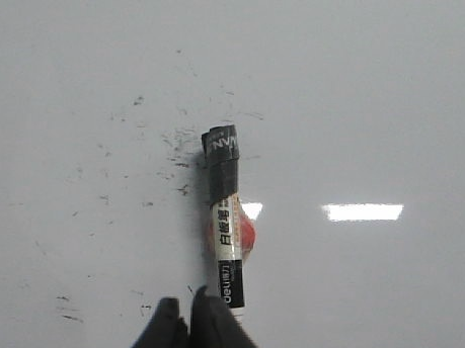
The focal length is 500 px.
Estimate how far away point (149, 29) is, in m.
0.324
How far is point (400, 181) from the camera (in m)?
0.316
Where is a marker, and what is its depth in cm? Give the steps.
Location: (219, 141)
Edge pixels: (213, 225), (240, 222)
Apparent size = √((240 − 213)² + (225 − 222)²) = 27 px
Actual size ≈ 1.6 cm
Depth = focal length × actual size / apparent size = 500 × 1.6 / 27 = 29.6 cm
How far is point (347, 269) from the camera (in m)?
0.313
